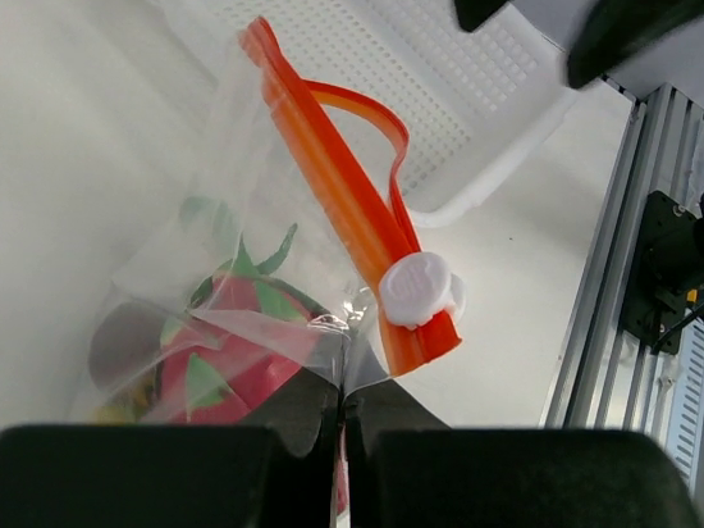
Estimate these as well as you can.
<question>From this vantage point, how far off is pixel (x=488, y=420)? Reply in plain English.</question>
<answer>The depth is 41.6 cm.</answer>
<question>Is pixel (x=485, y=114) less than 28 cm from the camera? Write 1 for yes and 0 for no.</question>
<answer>0</answer>
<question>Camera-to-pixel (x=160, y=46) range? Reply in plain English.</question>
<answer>The camera is 44.6 cm from pixel (x=160, y=46).</answer>
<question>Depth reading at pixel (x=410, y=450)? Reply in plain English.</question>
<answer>It's 3.4 cm away.</answer>
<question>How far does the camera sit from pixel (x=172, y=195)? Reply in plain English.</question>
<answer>About 39.8 cm from the camera.</answer>
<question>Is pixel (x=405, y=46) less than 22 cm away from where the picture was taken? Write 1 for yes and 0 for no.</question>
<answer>0</answer>
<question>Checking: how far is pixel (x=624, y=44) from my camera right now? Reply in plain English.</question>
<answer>Around 11.7 cm.</answer>
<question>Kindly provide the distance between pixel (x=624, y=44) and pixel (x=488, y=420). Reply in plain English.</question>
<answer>About 35.5 cm, straight-line.</answer>
